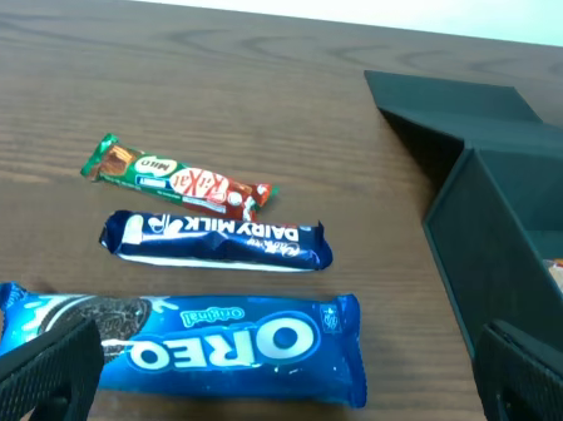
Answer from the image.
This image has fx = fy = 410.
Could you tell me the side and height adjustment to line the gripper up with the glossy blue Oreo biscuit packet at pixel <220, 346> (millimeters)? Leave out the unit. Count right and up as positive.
-29, -70
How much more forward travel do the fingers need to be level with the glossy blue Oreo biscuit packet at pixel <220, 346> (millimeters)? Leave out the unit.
64
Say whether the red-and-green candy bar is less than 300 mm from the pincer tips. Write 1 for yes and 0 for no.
1
